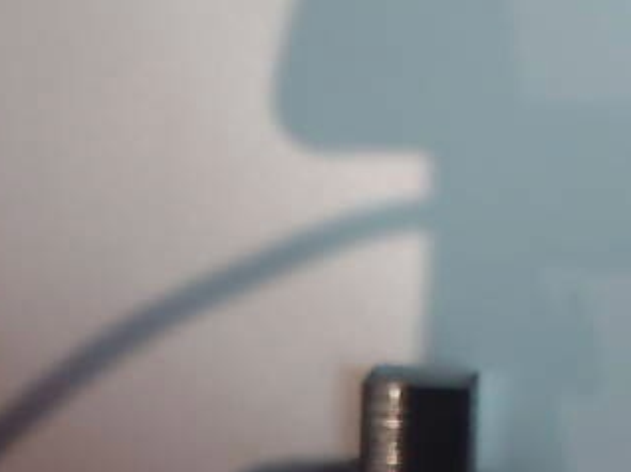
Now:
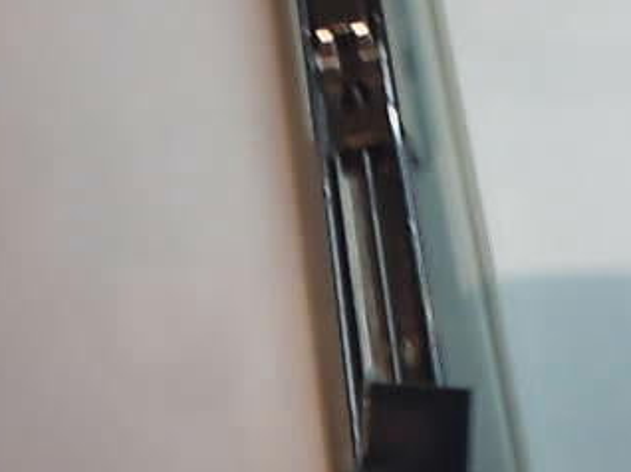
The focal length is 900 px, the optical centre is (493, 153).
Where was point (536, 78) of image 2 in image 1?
out of view
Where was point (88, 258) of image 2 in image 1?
out of view
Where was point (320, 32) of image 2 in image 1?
out of view
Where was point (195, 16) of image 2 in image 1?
out of view
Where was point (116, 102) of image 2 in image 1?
out of view
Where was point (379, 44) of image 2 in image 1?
out of view
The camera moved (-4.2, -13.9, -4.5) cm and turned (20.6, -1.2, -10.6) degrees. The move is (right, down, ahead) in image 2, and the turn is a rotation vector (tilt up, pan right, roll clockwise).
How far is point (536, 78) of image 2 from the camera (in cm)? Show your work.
In image 1: out of view, so can't triangulate
Estimated depth ≈ 20.2 cm
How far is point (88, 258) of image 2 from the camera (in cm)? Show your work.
In image 1: out of view, so can't triangulate
Estimated depth ≈ 19.5 cm
